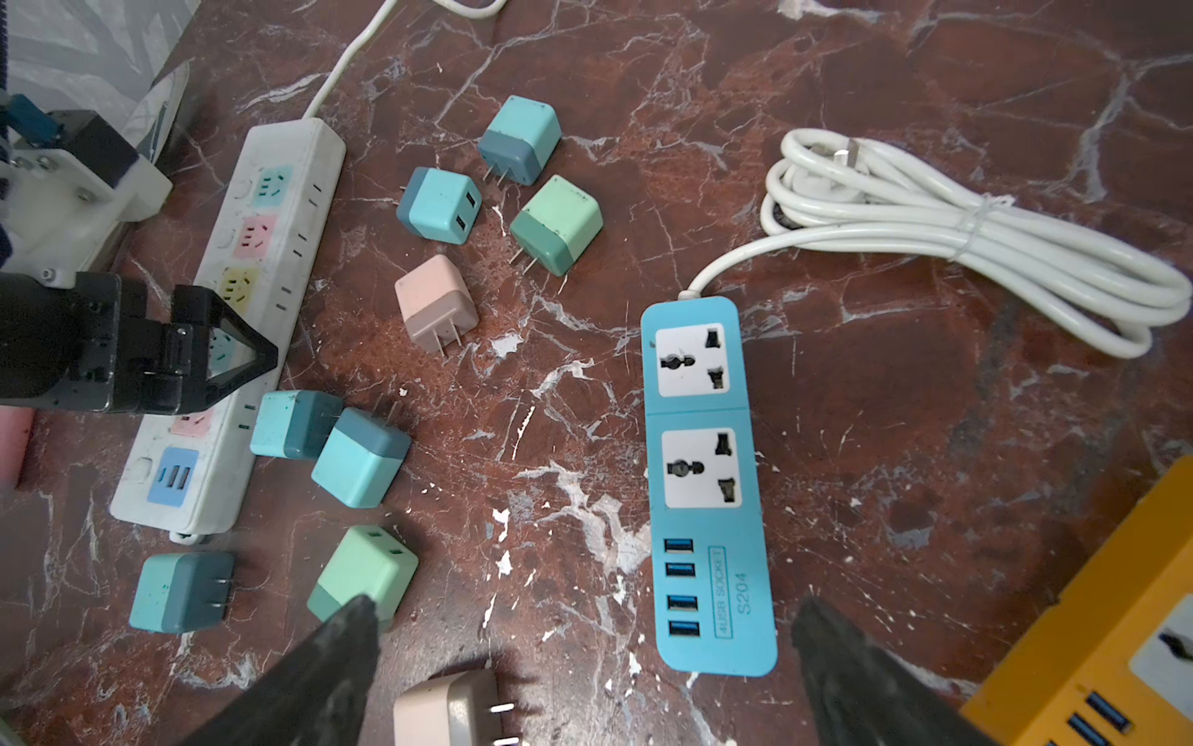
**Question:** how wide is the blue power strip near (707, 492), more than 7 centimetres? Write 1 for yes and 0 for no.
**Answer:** 0

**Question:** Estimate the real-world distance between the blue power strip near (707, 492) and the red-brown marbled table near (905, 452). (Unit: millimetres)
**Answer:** About 102 millimetres

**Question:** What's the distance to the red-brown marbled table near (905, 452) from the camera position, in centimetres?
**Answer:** About 20.4 centimetres

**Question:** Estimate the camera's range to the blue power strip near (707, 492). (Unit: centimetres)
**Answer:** About 19.3 centimetres

